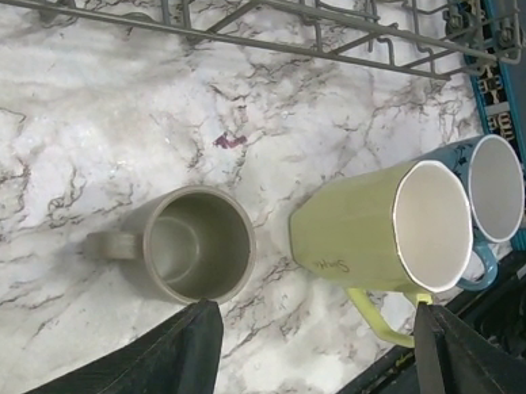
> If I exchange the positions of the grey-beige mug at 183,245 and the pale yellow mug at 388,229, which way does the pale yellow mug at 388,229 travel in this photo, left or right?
left
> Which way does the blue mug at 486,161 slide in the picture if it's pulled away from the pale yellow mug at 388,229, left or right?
right
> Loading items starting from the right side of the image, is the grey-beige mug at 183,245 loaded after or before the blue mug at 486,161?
after
